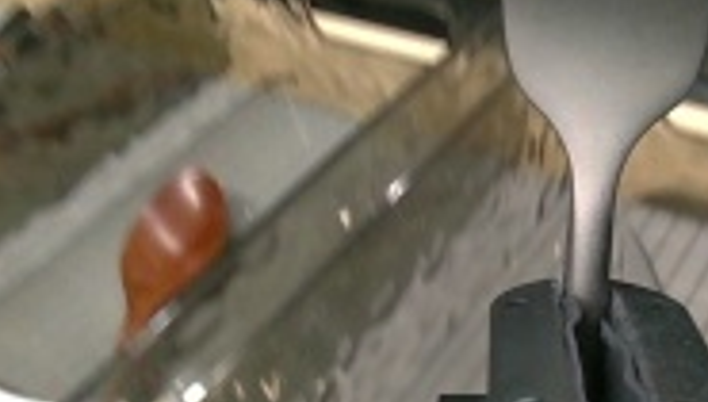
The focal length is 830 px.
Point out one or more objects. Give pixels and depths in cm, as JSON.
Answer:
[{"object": "metal fork", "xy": [618, 1], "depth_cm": 9.3}]

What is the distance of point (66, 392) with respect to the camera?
1.033ft

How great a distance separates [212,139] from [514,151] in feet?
0.56

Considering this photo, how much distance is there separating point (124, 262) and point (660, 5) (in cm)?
28.0

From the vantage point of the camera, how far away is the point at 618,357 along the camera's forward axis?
0.09m

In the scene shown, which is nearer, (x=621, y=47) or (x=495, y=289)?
(x=621, y=47)

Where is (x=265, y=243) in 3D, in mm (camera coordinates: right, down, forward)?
(-24, 12, 245)

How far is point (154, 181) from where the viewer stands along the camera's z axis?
0.40 m

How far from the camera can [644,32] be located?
92 millimetres

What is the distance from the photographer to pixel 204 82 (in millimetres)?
423

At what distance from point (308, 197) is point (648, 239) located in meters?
0.14

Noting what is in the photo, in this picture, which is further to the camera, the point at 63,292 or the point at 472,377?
the point at 63,292

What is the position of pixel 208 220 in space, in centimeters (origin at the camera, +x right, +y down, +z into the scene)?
(-5.6, 0.8, 34.4)

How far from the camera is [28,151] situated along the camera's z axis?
1.238 ft

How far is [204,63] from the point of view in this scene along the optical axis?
0.42 metres

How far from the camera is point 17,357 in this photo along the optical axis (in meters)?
0.33

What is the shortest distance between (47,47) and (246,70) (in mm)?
93

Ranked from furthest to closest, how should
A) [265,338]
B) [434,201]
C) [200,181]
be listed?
[200,181], [434,201], [265,338]
